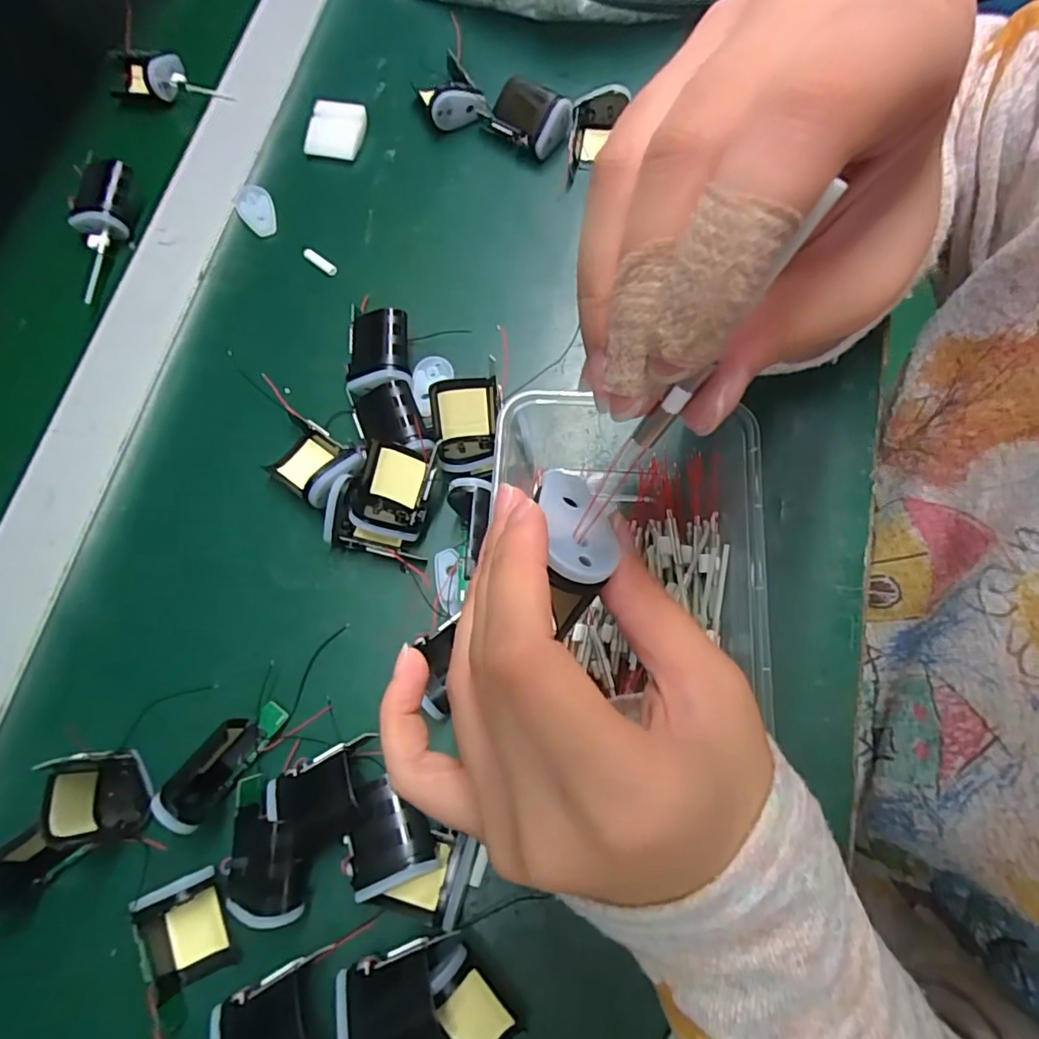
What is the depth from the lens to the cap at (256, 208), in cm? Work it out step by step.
Opposite edges: (256, 184), (257, 237)
Actual size across the line of sight ≈ 3.3 cm
Apparent size = √((257 − 256)² + (237 − 184)²) = 53 px
Focal length ≈ 560 px
Distance = focal length × actual size / apparent size = 560 × 3.3 / 53 = 34.9 cm
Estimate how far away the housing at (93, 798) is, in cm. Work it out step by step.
Opposite edges: (42, 798), (152, 798)
Actual size across the line of sight ≈ 4.8 cm
Apparent size = 152 − 42 = 110 px
Distance = focal length × actual size / apparent size = 560 × 4.8 / 110 = 24.4 cm
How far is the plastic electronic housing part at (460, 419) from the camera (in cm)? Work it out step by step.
Opposite edges: (462, 378), (462, 474)
Actual size across the line of sight ≈ 4.8 cm
Apparent size = 474 − 378 = 96 px
Distance = focal length × actual size / apparent size = 560 × 4.8 / 96 = 28.0 cm
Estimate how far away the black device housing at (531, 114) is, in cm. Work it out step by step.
Opposite edges: (495, 102), (568, 136)
Actual size across the line of sight ≈ 5.0 cm
Apparent size = √((568 − 495)² + (136 − 102)²) = 81 px
Distance = focal length × actual size / apparent size = 560 × 5.0 / 81 = 34.6 cm
